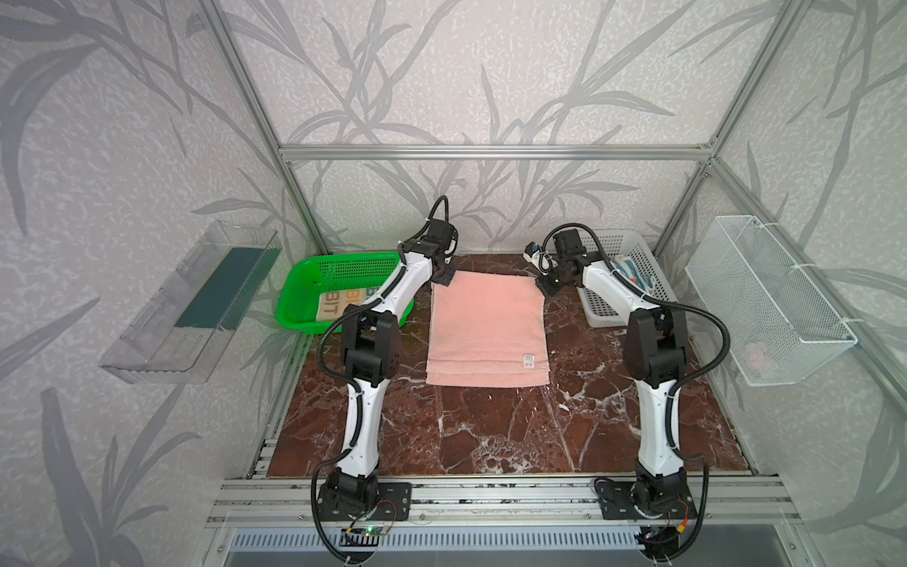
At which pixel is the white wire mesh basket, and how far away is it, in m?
(761, 326), 0.807 m
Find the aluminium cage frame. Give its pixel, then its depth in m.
(290, 155), 0.955 m
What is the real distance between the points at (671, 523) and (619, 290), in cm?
51.6
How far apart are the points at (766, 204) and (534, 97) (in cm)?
61.3
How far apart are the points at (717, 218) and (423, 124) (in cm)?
76.2
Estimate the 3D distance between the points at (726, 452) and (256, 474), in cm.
110.5
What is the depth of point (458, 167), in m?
1.030
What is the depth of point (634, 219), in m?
1.187
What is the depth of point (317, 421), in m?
0.869
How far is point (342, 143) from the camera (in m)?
0.968
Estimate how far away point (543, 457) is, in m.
0.816
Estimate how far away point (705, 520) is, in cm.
72.7
